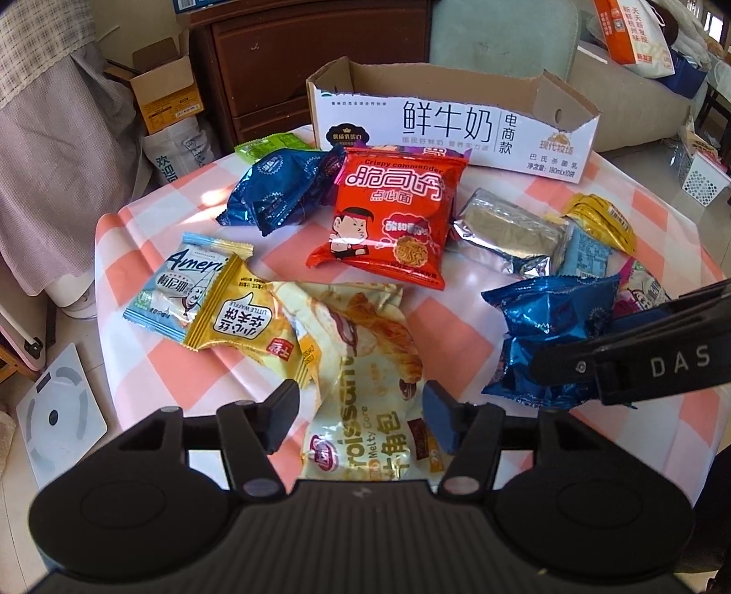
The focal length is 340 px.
[request] What distance separates the surface at (x=273, y=256) from the camera? (Unit: meters) Roughly is fine.
[reply] 0.24 m
[request] i need the depth for the surface at (x=118, y=358)
(Unit: meters) Roughly is fine.
[reply] 0.20 m
[request] Need depth of the surface at (x=203, y=214) from the camera. (Unit: meters) Roughly is fine.
[reply] 0.28 m
